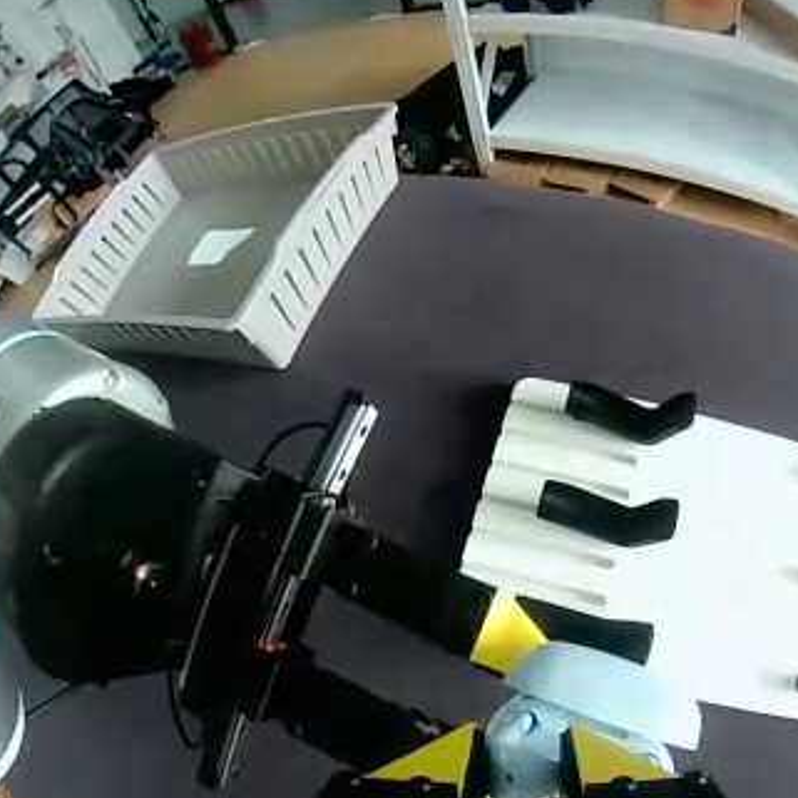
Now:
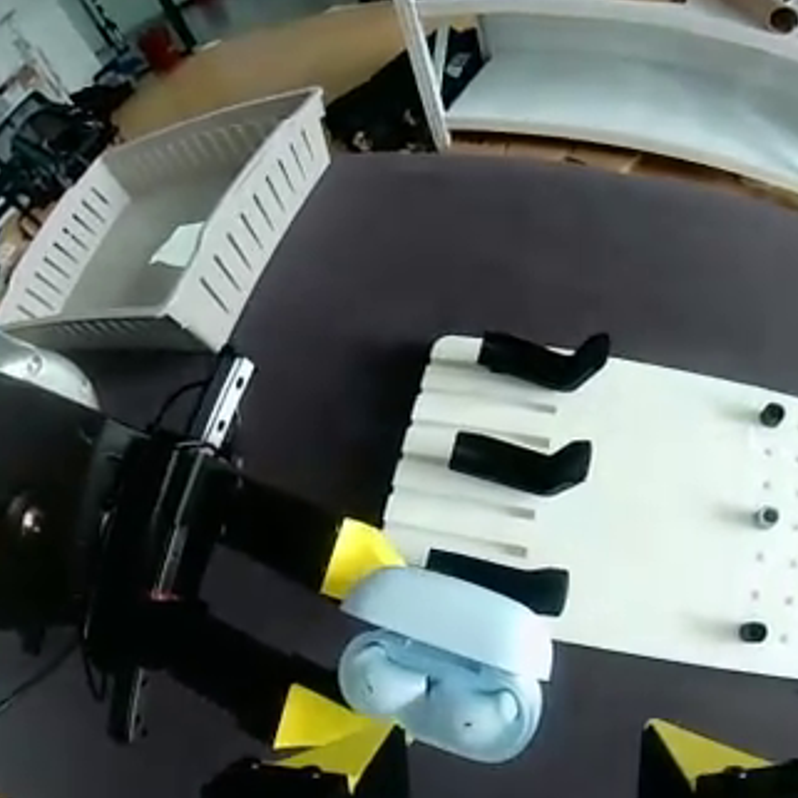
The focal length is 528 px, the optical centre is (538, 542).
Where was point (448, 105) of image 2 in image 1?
[493, 123]
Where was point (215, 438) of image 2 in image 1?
[335, 487]
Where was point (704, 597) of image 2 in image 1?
[771, 651]
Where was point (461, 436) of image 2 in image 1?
[548, 484]
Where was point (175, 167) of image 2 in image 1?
[233, 171]
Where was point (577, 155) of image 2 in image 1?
[619, 181]
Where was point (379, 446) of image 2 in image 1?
[458, 484]
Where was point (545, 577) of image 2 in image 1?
[632, 630]
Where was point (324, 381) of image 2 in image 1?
[399, 412]
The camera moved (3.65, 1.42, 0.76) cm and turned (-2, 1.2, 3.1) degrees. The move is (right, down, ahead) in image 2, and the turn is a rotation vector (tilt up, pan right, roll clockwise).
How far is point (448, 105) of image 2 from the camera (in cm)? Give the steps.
In image 1: (493, 123)
Lens distortion: too large to triangulate
Estimated depth ≈ 115.3 cm
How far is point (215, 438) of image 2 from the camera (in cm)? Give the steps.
In image 1: (335, 487)
Lens distortion: too large to triangulate
Estimated depth ≈ 14.1 cm
